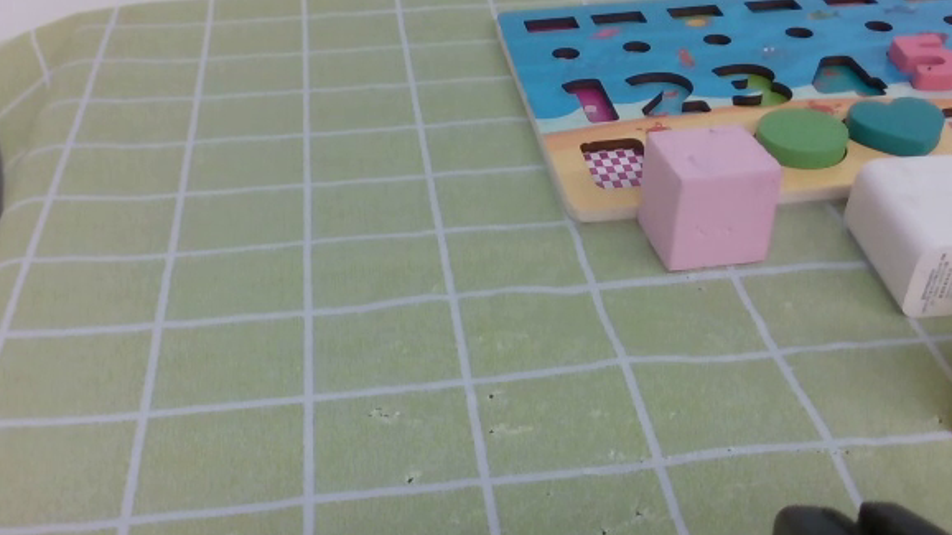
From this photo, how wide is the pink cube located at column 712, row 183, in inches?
About 1.9 inches, judging by the image.
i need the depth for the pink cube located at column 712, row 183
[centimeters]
About 32.6 centimeters.
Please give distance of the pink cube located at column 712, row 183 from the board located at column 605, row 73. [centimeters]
About 14.7 centimeters, straight-line.
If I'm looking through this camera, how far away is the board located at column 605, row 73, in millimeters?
About 455 millimeters from the camera.
